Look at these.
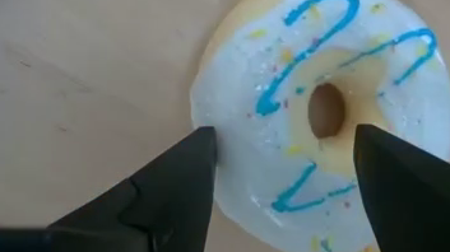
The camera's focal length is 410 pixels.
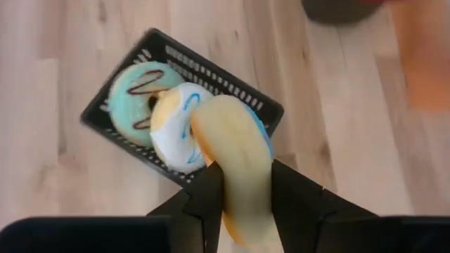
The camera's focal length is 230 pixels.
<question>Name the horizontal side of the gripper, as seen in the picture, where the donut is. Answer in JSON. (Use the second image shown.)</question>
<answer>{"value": "left"}</answer>
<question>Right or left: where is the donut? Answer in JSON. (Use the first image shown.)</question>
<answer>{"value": "right"}</answer>
